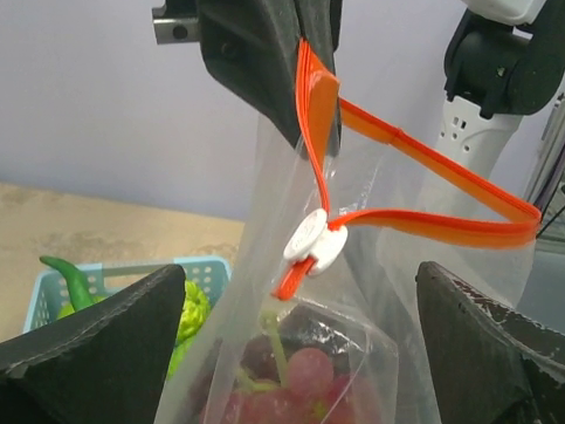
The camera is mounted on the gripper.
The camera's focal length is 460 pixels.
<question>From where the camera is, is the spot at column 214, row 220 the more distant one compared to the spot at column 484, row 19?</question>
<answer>Yes.</answer>
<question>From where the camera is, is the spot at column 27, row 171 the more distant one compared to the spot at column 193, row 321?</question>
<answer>Yes.</answer>
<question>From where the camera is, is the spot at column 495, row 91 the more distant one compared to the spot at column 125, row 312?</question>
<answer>Yes.</answer>
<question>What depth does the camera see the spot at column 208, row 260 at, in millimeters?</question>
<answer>~580 mm.</answer>
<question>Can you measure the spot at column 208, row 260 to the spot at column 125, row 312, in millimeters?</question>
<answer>~480 mm.</answer>
